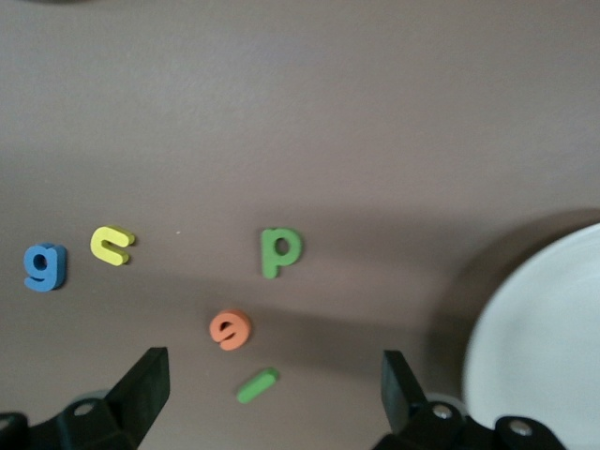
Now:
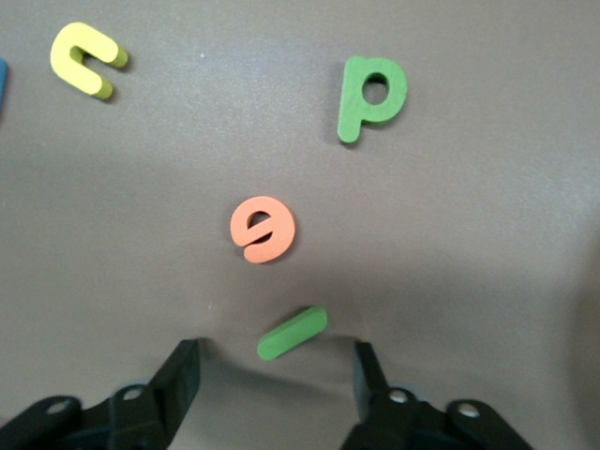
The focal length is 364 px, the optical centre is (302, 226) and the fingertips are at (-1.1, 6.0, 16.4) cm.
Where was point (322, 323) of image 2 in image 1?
[275, 378]
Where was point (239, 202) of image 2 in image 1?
[213, 314]
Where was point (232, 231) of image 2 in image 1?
[211, 334]
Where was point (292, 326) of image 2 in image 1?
[257, 381]
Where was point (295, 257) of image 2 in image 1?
[252, 342]
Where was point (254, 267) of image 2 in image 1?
[227, 352]
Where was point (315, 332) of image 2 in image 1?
[272, 383]
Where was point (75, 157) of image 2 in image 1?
[111, 297]
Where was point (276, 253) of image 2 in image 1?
[238, 345]
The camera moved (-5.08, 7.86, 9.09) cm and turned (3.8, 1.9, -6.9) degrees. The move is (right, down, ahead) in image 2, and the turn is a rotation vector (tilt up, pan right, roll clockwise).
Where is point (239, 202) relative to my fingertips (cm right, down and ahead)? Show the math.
Same point in image 1: (213, 314)
Lens distortion: small
With the camera's turn undone = (213, 314) rotated by (-3.8, -1.9, 6.9) degrees = (187, 328)
Disparity in y = 328 - 202 = 126 px
Pixels from centre = 328 - 226 = 102 px
Depth = (focal length * move down - pixels from centre * move ahead) / disparity = (364 * 7.86 - 102 * 9.09) / 126 = (2861.04 - 927.18) / 126 = 1933.86 / 126 = 15.3 cm
Right of the camera = (x - centre x) * depth / focal length = (239 - 302) * 15.3 / 364 = -2.6 cm
Down from the camera = (y - centre y) * depth / focal length = (202 - 226) * 15.3 / 364 = -1.0 cm
From the fingertips = (right, down, depth) - fingertips = (-2.6, -1.0, 15.3) - (-1.1, 6.0, 16.4) = (-1.5, -7.0, -1.1) cm
If I closed now, would that point be between the fingertips? no
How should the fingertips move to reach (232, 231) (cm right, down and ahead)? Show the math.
Same point in image 1: (211, 334)
Lens distortion: small
With the camera's turn undone = (211, 334) rotated by (-3.8, -1.9, 6.9) degrees = (182, 349)
Disparity in y = 349 - 231 = 118 px
Pixels from centre = 349 - 226 = 123 px
Depth = (focal length * move down - pixels from centre * move ahead) / disparity = (364 * 7.86 - 123 * 9.09) / 118 = (2861.04 - 1118.07) / 118 = 1742.97 / 118 = 14.8 cm
Right of the camera = (x - centre x) * depth / focal length = (232 - 302) * 14.8 / 364 = -2.8 cm
Down from the camera = (y - centre y) * depth / focal length = (231 - 226) * 14.8 / 364 = 0.2 cm
From the fingertips = (right, down, depth) - fingertips = (-2.8, 0.2, 14.8) - (-1.1, 6.0, 16.4) = (-1.7, -5.8, -1.6) cm
If I closed now, would that point be between the fingertips? no
